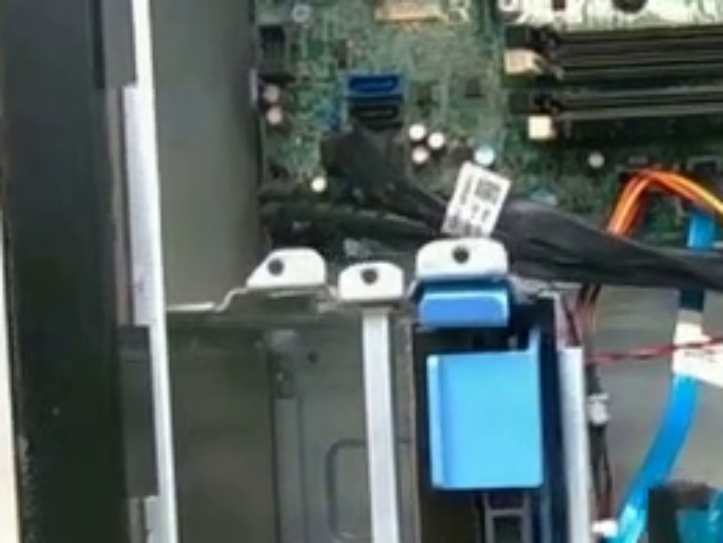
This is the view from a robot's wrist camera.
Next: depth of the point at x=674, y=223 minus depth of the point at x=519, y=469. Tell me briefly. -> The point at x=674, y=223 sits 11.3 cm further back.
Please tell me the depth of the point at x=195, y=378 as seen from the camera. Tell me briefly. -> Depth: 30.1 cm.
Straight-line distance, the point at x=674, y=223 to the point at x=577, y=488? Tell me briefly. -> They're about 13.0 cm apart.
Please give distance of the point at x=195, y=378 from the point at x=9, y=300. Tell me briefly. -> Roughly 9.4 cm.
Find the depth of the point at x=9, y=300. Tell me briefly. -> Roughly 21.2 cm from the viewpoint.
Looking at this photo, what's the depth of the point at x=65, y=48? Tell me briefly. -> I'd estimate 21.3 cm.
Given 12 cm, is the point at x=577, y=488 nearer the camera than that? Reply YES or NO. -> NO.
